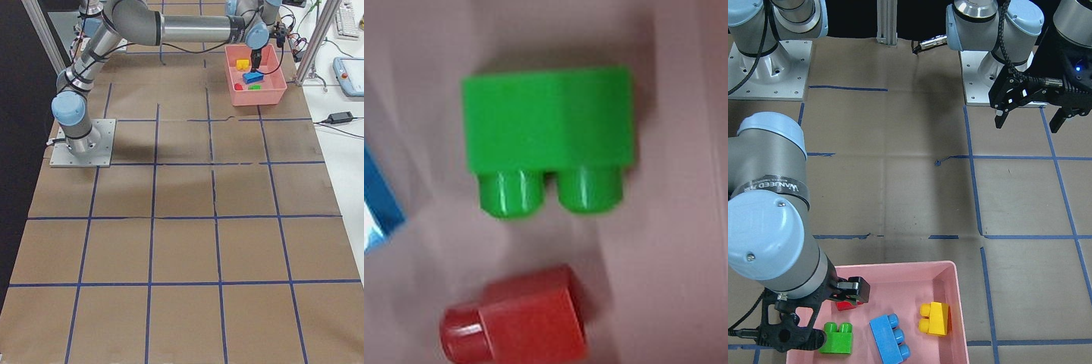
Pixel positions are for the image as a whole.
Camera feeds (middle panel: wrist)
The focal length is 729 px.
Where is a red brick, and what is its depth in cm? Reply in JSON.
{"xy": [516, 324], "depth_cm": 29.3}
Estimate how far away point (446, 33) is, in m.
0.299
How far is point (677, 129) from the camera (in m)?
0.301
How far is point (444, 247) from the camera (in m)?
0.319
